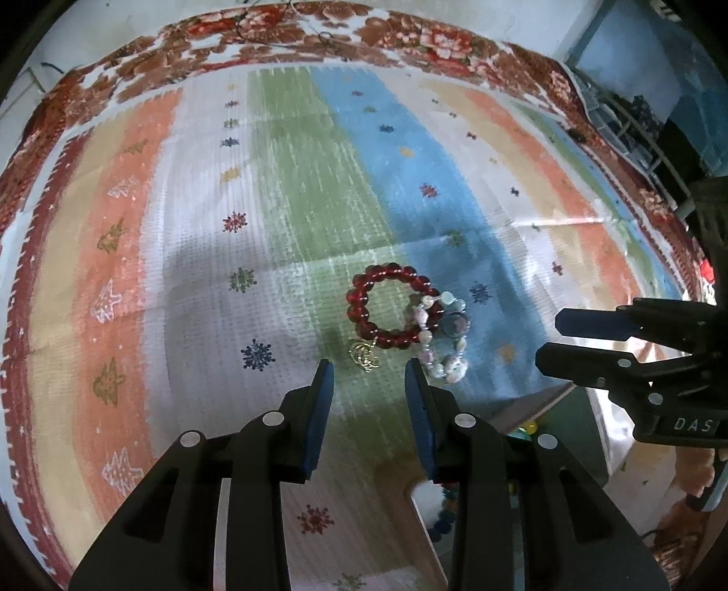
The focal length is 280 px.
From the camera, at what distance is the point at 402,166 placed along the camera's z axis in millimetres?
281

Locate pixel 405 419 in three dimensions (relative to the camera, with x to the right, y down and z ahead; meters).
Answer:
(0.026, 0.083, 0.184)

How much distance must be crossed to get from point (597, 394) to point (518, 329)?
0.135 metres

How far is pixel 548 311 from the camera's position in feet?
0.808

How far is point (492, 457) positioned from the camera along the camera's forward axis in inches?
2.38

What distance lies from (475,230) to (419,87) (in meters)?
0.351

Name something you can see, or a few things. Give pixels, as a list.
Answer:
- red bead bracelet (391, 312)

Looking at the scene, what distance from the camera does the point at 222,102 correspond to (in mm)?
283

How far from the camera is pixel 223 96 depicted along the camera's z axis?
0.951ft

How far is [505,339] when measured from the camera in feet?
0.735

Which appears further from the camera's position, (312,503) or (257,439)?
(312,503)

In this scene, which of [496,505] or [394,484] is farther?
[394,484]

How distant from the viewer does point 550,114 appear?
602mm

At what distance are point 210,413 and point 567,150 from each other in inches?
32.07

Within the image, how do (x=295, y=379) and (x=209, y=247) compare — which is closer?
(x=295, y=379)

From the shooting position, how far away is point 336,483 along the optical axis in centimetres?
15.3

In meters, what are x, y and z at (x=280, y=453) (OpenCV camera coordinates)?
(-0.025, 0.043, 0.068)

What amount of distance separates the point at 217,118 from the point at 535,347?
1.481 feet
